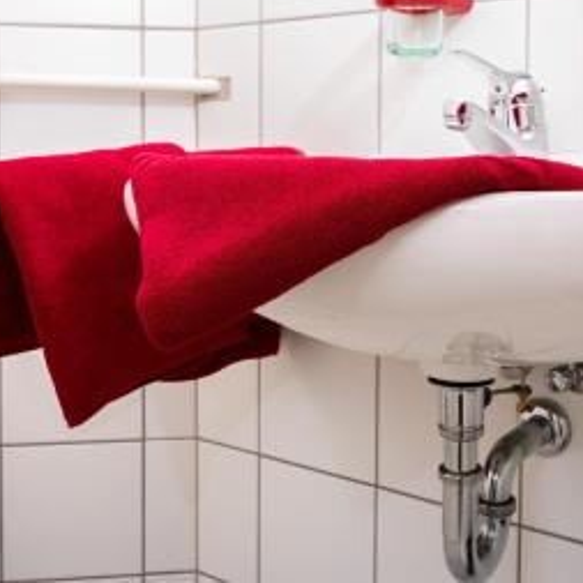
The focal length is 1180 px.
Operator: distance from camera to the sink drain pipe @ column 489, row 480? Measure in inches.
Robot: It's roughly 50.7 in from the lens.
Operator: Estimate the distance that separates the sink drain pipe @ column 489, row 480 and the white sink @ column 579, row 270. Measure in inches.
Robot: It comes to 16.9 in.
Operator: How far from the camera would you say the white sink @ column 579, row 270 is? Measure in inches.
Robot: Somewhere near 37.1 in.
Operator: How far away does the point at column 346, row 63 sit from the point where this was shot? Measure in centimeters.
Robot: Roughly 161.4 cm from the viewpoint.
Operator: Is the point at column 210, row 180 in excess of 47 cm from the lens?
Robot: yes
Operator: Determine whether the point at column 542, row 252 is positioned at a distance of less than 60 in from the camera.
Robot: yes
